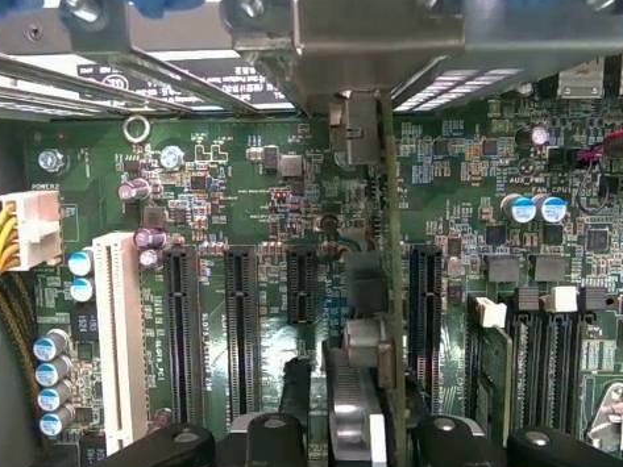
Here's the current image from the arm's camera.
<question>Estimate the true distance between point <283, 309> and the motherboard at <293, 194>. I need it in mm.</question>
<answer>40</answer>
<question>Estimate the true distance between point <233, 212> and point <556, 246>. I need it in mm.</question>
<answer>108</answer>
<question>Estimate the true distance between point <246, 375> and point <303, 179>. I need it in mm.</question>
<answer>71</answer>
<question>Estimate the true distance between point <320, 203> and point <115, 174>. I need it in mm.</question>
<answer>70</answer>
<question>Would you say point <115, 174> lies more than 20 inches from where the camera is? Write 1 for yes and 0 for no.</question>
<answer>0</answer>
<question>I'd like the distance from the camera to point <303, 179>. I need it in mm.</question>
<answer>173</answer>
